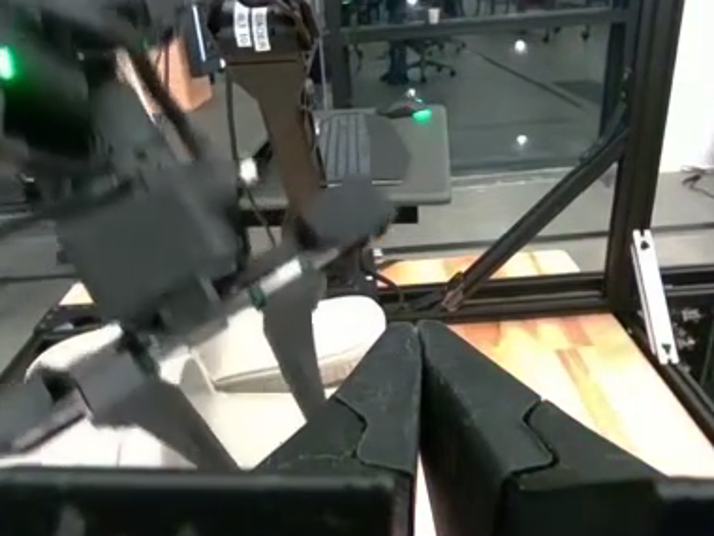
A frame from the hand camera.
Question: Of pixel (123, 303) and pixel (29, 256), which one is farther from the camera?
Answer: Pixel (29, 256).

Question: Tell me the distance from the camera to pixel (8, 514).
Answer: ~1.4 inches.

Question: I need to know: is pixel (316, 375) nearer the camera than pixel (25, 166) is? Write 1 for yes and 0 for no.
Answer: 0

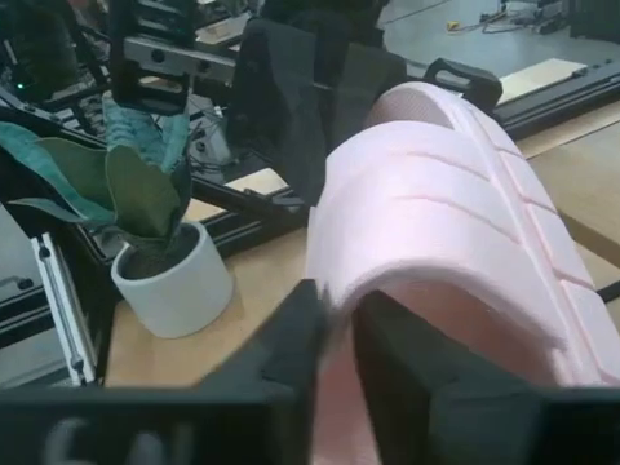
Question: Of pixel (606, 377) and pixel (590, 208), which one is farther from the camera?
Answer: Pixel (590, 208).

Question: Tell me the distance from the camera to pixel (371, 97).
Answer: ~7.2 inches.

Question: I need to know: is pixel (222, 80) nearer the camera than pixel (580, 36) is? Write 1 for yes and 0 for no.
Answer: 1

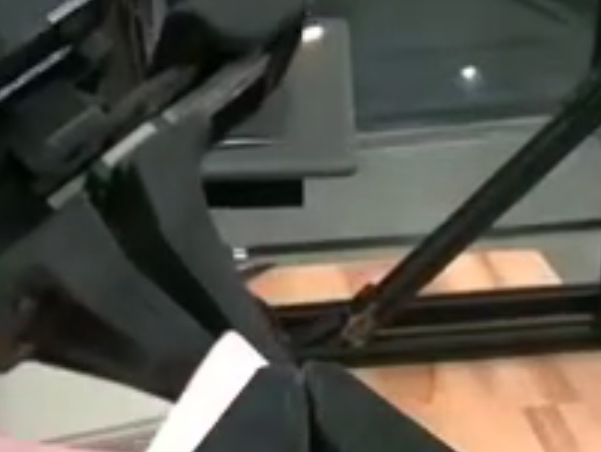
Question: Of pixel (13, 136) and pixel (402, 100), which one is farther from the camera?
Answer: Pixel (402, 100).

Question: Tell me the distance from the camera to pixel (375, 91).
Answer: ~135.0 inches.

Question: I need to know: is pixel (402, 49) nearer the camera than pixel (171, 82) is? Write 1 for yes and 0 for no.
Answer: 0

